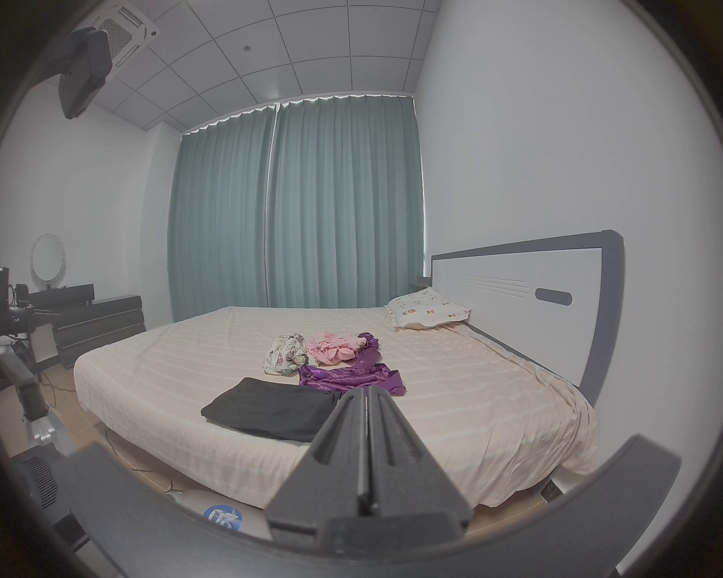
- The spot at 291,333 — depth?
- 102 centimeters
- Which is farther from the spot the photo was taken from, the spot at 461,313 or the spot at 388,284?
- the spot at 388,284
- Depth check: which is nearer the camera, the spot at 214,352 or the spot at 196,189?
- the spot at 214,352
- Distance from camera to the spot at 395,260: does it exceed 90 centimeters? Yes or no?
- yes
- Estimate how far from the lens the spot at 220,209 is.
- 192 centimeters
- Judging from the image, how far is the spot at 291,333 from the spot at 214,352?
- 41 centimeters
